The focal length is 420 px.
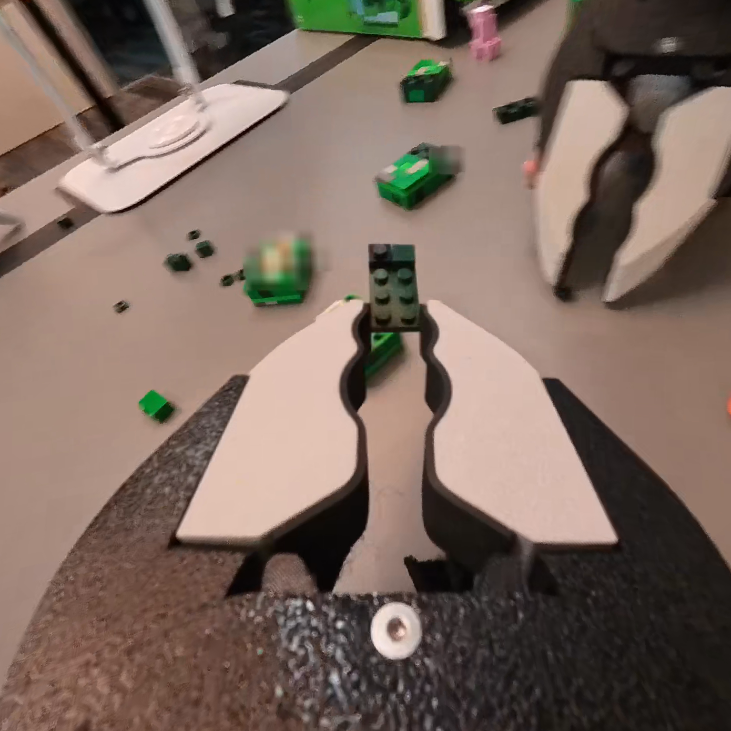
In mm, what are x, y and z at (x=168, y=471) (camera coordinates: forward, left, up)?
(77, 33, -18)

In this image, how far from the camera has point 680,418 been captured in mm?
159

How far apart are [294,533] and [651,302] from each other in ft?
0.650

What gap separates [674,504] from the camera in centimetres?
6.7

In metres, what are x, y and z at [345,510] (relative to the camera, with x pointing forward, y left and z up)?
(0.073, 0.003, -0.024)

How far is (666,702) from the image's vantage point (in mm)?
45

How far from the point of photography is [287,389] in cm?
9.3

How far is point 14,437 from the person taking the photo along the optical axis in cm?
25.8

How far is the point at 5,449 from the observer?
10.04 inches

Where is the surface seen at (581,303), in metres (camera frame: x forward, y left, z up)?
(0.200, -0.107, 0.031)

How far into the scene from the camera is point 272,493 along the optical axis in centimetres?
7.2

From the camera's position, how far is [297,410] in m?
0.088

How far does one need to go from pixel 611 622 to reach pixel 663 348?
16.4 centimetres

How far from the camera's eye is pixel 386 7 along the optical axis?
0.451 m
